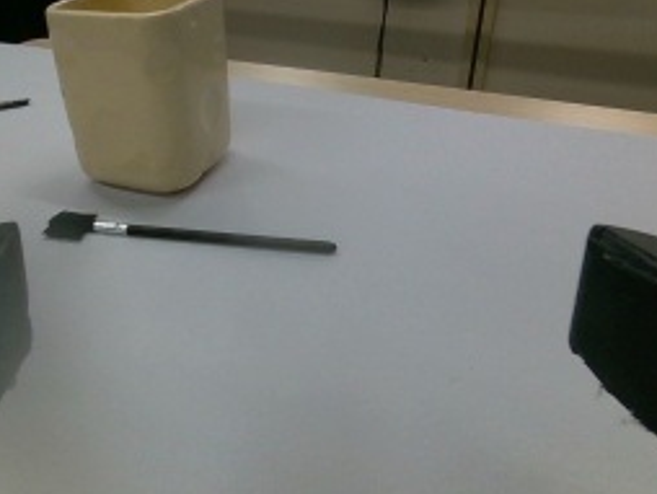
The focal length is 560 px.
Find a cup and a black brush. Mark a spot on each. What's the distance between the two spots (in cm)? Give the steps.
Cup: at (135, 29), depth ≈ 28.5 cm
Black brush: at (71, 223), depth ≈ 32.2 cm
Gap in the image plane ≈ 10.9 cm
Depth gap = 32.2 - 28.5 = 3.7 cm
Total distance = √(gap in the image plane² + depth gap²) = √(10.9² + 3.7²) = 11.5 cm
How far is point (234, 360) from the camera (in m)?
0.23
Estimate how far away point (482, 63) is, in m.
1.46
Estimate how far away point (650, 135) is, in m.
0.42
